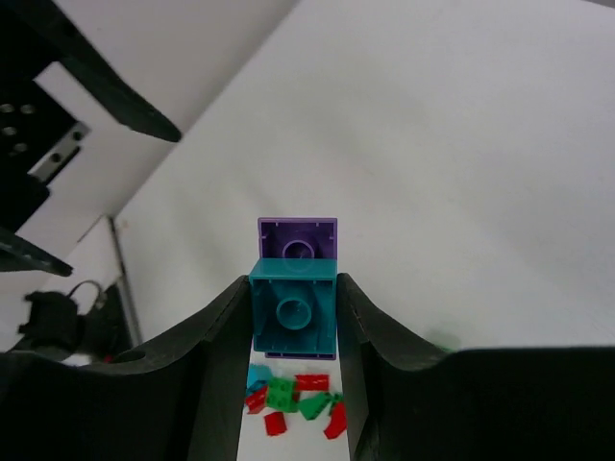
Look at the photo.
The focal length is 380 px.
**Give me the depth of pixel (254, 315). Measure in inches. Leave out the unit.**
5.4

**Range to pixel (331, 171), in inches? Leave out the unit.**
19.4

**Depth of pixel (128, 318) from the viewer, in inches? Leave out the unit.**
24.5

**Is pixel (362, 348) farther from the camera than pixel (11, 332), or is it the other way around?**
pixel (11, 332)

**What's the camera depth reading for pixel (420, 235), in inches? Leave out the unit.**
15.4

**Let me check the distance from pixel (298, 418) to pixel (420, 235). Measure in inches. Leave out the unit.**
9.1

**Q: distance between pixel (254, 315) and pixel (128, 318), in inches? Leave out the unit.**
22.5

